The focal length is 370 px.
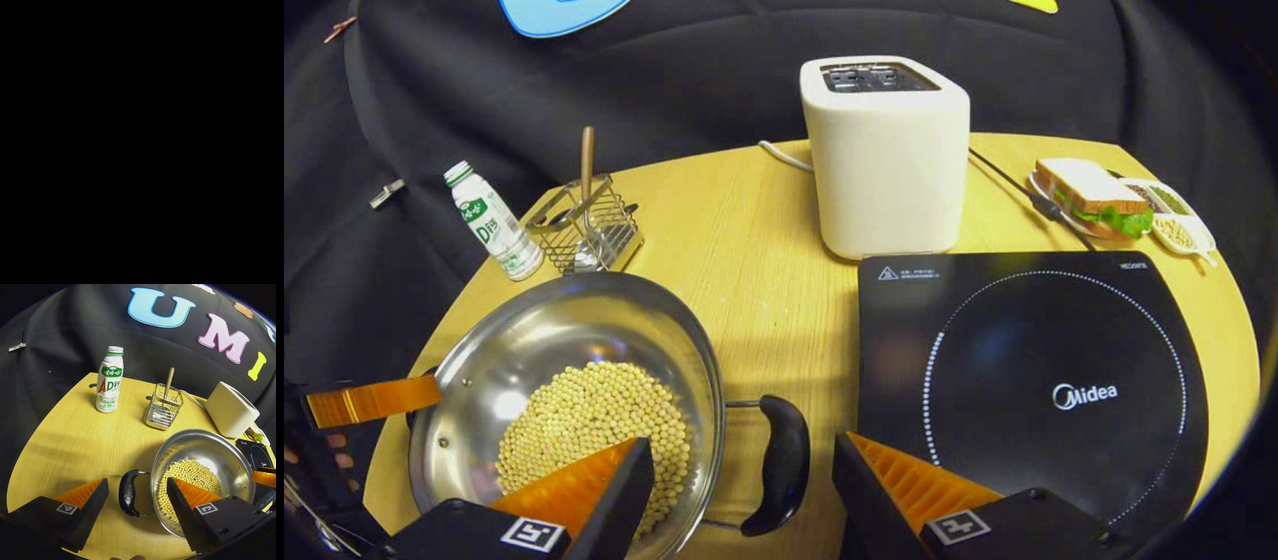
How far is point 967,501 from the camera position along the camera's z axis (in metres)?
0.081

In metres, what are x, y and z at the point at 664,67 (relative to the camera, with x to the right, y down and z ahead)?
(-0.192, -0.431, 0.529)

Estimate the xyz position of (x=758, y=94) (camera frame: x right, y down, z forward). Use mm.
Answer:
(-32, -377, 581)

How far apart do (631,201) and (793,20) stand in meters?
0.439

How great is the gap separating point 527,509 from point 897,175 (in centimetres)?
29.5

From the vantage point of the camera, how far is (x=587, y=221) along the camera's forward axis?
0.328 m

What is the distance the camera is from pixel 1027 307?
0.666ft

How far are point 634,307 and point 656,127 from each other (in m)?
0.533

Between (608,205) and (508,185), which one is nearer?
(608,205)

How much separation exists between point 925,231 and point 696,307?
215 millimetres

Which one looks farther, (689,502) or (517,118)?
(517,118)

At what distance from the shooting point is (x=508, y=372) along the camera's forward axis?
0.251m

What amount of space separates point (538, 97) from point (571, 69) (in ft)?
0.339

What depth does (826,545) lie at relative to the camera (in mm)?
160

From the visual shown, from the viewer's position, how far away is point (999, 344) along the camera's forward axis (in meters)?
0.191

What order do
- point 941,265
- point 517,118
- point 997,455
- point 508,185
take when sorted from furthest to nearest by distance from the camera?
1. point 508,185
2. point 517,118
3. point 941,265
4. point 997,455

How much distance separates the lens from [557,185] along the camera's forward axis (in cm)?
68.1

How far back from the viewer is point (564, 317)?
0.271 meters

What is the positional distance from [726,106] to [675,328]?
21.35 inches

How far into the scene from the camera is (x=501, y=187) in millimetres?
632

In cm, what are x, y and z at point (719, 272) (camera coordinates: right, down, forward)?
(-5.9, -1.0, 35.8)

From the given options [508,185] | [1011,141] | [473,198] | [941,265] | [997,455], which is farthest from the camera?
[508,185]

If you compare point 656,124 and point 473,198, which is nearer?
point 473,198
